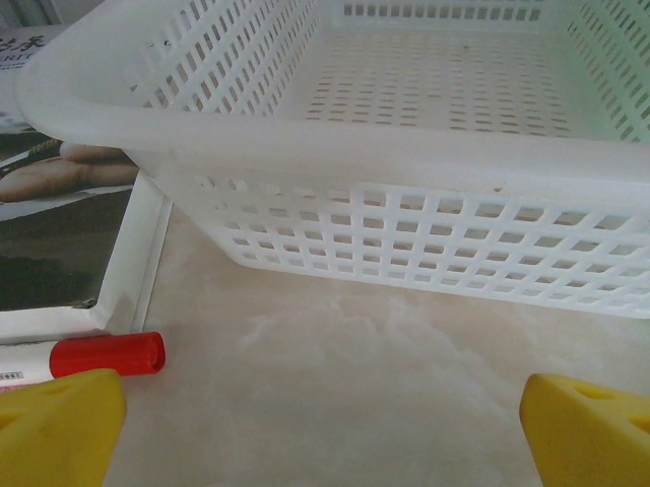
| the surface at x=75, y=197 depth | 17 cm. |
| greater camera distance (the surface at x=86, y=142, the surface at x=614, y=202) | The surface at x=86, y=142. |
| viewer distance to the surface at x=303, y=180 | 11 cm. |
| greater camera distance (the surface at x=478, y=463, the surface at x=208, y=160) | The surface at x=478, y=463. |
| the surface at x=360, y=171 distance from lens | 8 cm. |
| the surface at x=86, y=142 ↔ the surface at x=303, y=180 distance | 5 cm. |
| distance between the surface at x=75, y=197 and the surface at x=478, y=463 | 19 cm. |
